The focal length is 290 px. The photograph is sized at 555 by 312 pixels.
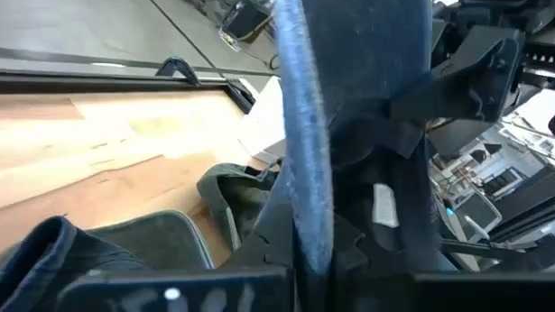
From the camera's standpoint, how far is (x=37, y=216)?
0.922 feet

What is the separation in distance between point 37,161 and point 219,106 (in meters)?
0.467

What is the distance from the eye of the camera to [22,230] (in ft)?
0.869

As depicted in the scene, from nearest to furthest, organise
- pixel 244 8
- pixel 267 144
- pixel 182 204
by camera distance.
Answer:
1. pixel 182 204
2. pixel 267 144
3. pixel 244 8

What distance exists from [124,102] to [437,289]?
0.554 m

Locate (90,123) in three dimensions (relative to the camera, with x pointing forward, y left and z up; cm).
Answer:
(41.4, 26.8, 4.7)

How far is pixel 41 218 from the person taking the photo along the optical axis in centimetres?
28.3

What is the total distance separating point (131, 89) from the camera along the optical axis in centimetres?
53.1

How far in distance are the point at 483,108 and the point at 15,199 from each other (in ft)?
1.333

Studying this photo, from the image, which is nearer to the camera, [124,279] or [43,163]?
[124,279]

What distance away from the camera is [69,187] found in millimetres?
325

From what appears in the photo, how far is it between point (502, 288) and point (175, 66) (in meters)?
0.708

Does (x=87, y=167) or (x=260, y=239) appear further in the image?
(x=87, y=167)

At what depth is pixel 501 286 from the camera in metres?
0.036

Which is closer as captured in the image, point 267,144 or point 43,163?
point 43,163

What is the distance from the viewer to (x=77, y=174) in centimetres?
34.2

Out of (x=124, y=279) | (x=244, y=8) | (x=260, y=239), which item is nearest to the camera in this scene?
(x=124, y=279)

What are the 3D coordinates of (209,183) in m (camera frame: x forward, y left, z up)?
(0.404, 0.094, -0.038)

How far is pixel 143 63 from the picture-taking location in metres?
2.368

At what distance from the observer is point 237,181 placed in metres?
0.443

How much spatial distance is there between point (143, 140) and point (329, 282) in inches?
17.98

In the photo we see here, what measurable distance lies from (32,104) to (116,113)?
11.2cm

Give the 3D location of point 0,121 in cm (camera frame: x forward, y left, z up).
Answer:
(32.5, 31.3, 3.9)
